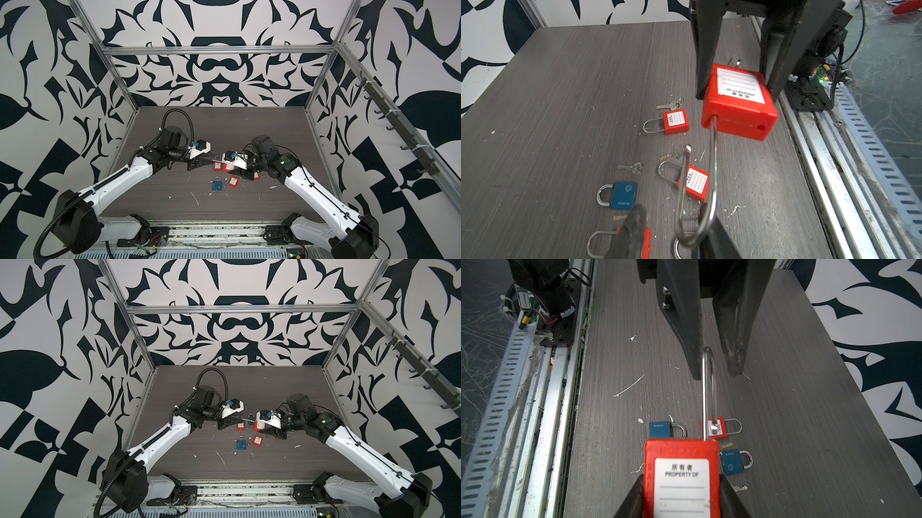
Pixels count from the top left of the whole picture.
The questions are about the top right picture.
**Question:** Is the metal rail at [819, 164] further left than the gripper is? Answer yes or no.
**Answer:** No.

**Question:** How far must you still advance to be level with the metal rail at [819, 164]? Answer in millimeters.
**Answer:** Roughly 175 millimeters ahead of the tips.

